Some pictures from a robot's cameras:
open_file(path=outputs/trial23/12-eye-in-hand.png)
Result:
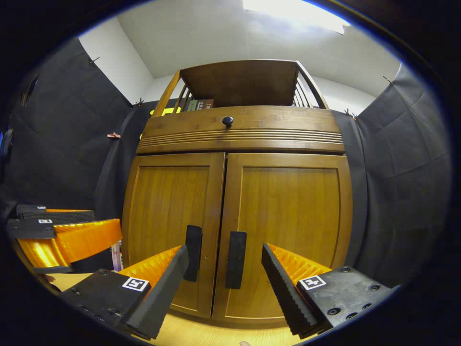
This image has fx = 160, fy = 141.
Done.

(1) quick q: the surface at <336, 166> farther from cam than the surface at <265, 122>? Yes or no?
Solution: No.
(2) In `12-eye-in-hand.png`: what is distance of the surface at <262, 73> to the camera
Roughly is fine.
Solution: 592 mm.
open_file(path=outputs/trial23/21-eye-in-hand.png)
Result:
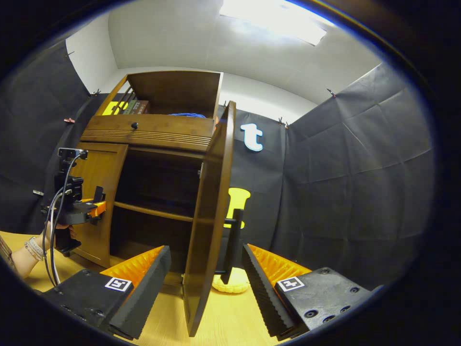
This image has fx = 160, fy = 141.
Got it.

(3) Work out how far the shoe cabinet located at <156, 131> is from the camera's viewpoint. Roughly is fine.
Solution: 480 mm.
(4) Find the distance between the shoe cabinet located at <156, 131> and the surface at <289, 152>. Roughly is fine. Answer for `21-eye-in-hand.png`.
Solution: 1053 mm.
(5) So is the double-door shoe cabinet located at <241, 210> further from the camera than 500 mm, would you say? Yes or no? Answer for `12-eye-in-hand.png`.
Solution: No.
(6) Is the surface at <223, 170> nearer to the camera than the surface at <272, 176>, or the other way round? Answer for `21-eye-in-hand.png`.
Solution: The surface at <223, 170>.
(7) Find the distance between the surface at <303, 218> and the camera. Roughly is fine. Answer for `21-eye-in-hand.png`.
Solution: 886 mm.
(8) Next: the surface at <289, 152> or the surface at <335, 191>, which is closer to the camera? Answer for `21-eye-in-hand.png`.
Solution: The surface at <335, 191>.
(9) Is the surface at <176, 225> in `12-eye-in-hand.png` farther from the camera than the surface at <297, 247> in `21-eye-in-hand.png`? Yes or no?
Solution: No.
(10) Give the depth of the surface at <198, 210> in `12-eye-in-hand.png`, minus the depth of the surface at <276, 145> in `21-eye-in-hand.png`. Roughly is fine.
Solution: -948 mm.
